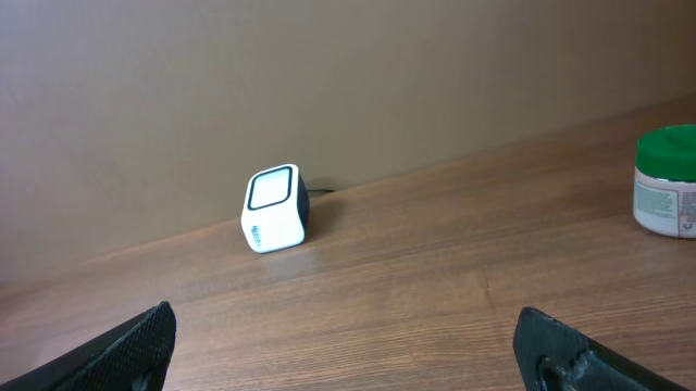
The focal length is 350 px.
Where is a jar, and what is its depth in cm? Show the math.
Position in the image: (666, 159)
Edge pixels: (664, 128), (664, 234)
Size in pixels = 234 - 128 = 106 px
Actual size ≈ 9.6 cm
Depth = focal length × actual size / size in pixels = 350 × 9.6 / 106 = 31.7 cm
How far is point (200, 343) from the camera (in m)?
0.398
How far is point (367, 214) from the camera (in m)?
0.540
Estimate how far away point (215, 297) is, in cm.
47.3
